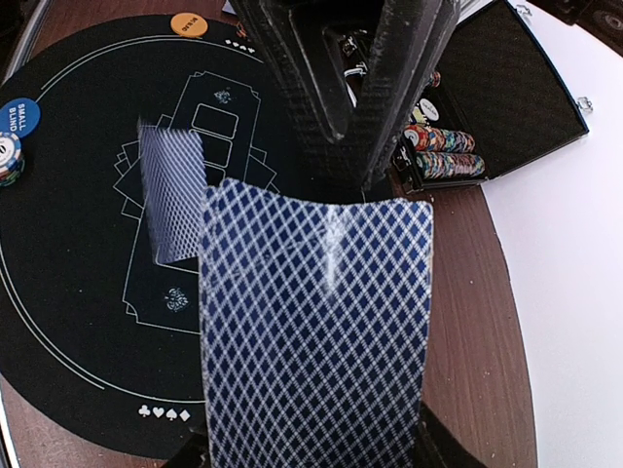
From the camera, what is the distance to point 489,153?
52.1 cm

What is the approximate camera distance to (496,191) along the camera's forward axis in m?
0.550

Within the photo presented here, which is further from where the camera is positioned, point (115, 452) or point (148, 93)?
point (148, 93)

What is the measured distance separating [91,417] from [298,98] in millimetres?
255

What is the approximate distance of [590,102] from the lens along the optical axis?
38.3 centimetres

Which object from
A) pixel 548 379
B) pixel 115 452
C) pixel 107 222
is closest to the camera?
pixel 115 452

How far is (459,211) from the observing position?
0.499 metres

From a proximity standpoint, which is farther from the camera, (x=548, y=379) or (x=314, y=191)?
(x=548, y=379)

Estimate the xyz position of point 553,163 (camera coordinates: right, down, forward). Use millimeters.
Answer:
(405, -115, 456)

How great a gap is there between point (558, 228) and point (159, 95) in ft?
1.988

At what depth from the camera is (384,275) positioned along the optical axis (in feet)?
0.251

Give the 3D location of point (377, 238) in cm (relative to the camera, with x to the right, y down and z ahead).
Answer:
(1.5, 0.2, 7.8)

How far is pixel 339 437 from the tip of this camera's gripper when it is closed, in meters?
0.026

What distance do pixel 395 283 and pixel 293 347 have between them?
0.028 m

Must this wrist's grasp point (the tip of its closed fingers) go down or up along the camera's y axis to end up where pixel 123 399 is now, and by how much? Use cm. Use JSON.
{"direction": "down", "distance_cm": 7.2}

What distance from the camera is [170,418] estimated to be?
0.211 metres

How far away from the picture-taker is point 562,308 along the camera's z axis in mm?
445

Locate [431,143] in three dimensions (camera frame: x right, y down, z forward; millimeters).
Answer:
(168, -126, 448)

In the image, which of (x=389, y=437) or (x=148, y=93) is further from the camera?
(x=148, y=93)

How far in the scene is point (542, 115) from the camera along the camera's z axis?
0.439 meters

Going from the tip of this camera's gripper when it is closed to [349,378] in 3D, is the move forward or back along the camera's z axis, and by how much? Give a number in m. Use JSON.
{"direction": "back", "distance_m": 0.021}

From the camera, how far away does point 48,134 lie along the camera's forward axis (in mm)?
222

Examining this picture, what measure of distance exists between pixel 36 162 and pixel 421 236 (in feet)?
1.001

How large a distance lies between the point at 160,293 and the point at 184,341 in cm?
4.3

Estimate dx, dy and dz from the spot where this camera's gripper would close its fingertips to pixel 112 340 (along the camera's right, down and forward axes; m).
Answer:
(-0.156, 0.028, 0.117)

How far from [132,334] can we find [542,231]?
59.7 centimetres

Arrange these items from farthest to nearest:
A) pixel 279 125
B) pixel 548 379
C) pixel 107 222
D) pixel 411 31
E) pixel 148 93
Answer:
pixel 548 379 → pixel 279 125 → pixel 148 93 → pixel 107 222 → pixel 411 31
